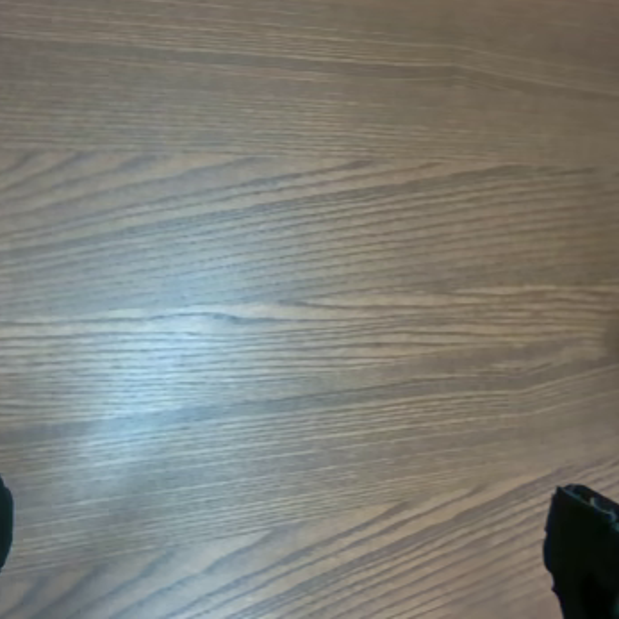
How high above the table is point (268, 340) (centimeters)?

Roughly 0.0 centimetres

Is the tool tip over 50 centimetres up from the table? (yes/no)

No

